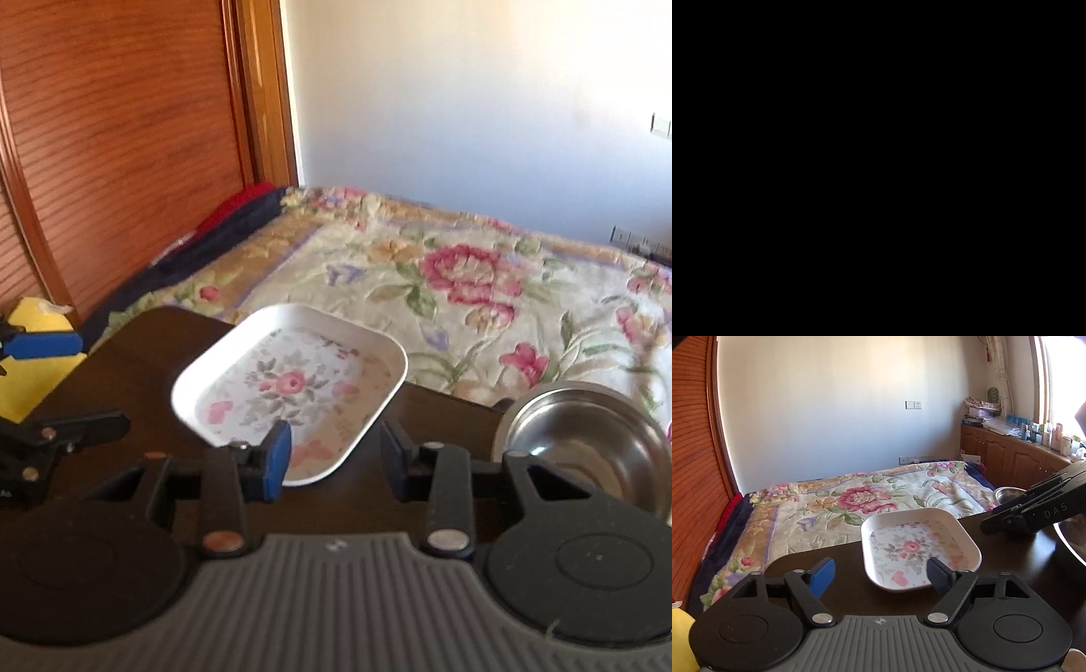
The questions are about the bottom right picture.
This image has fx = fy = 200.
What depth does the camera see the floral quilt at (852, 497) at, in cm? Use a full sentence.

From the lens, the floral quilt at (852, 497) is about 98.4 cm away.

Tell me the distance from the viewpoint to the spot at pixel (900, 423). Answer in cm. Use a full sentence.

The z-distance from the camera to the spot at pixel (900, 423) is 184.0 cm.

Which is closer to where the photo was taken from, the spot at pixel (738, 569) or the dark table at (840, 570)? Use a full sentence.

Looking at the spot at pixel (738, 569) and the dark table at (840, 570), the camera sits closer to the dark table at (840, 570).

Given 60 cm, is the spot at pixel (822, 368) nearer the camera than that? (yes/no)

No.

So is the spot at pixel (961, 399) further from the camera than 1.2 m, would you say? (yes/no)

Yes.

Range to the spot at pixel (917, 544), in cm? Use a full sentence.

The spot at pixel (917, 544) lies at roughly 26.8 cm from the camera.

